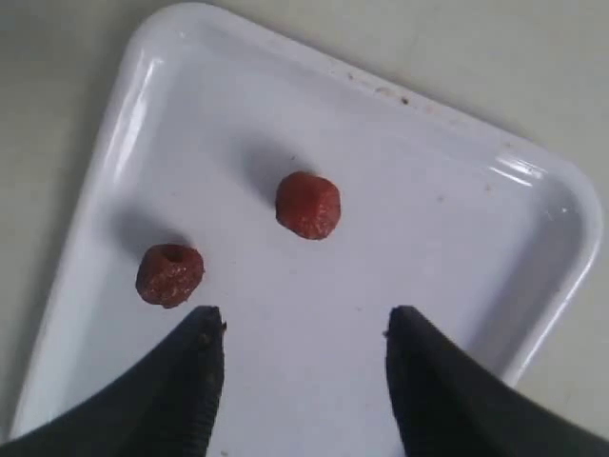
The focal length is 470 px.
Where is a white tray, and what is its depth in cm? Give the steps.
Location: (468, 226)
Edges: (77, 210), (534, 351)
Apparent span = sqrt((534 - 77)^2 + (351 - 210)^2) = 478 px
True span: about 19.7 cm
Depth = focal length * true span / apparent span = 470 * 19.7 / 478 = 19.4 cm
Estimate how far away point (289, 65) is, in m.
0.182
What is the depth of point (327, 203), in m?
0.172
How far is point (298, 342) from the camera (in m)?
0.205
